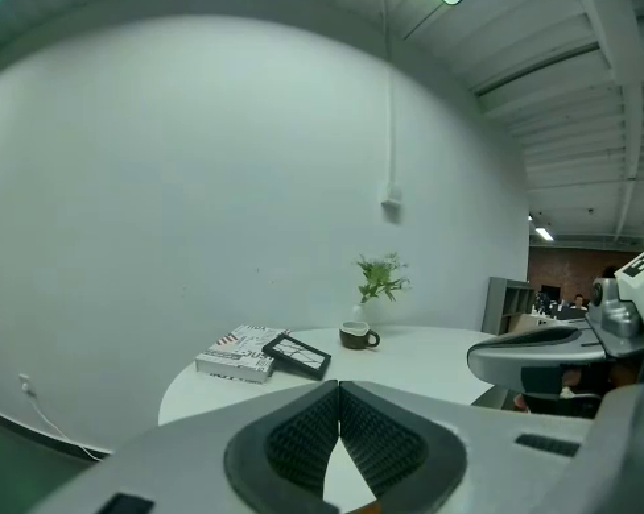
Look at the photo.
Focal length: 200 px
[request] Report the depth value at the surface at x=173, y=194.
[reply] Approx. 0.584 m
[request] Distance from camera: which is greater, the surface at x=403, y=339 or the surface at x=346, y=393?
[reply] The surface at x=403, y=339
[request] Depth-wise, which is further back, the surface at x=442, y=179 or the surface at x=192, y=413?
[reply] The surface at x=442, y=179
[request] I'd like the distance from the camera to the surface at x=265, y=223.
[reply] Approx. 0.686 m
